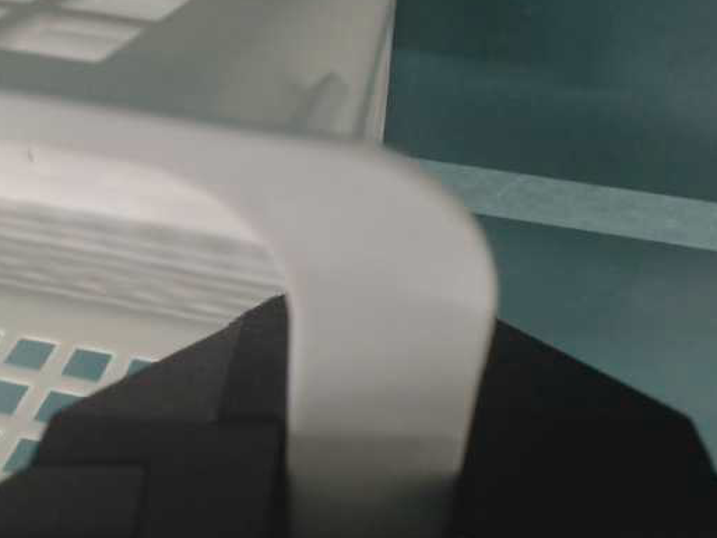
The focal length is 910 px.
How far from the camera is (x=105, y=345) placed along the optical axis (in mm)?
230

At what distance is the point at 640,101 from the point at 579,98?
12mm

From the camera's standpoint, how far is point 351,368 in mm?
90

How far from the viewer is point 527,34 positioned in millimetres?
179

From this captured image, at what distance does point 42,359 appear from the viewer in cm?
22.8

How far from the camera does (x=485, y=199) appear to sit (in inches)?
7.82

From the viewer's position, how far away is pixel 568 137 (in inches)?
7.42

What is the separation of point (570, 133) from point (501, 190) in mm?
19

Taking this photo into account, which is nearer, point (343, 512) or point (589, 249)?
point (343, 512)

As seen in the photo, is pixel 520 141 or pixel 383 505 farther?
pixel 520 141

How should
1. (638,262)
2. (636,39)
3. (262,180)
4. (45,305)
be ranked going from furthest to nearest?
(45,305)
(638,262)
(636,39)
(262,180)

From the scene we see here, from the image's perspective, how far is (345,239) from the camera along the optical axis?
0.277 ft

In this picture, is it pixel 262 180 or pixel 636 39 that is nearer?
pixel 262 180

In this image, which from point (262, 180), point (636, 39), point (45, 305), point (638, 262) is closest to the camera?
point (262, 180)

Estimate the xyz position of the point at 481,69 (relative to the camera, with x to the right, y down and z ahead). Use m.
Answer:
(0.025, -0.040, 0.184)

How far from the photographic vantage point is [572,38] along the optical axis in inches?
7.00

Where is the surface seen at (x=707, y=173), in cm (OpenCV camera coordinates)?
(7.1, -1.9, 18.8)

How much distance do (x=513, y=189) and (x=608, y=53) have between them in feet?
0.112

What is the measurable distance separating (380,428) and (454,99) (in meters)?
0.110

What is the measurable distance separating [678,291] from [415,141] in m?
0.067

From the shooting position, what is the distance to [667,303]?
0.205 metres

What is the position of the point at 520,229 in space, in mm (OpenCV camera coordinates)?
(36, -9, 201)
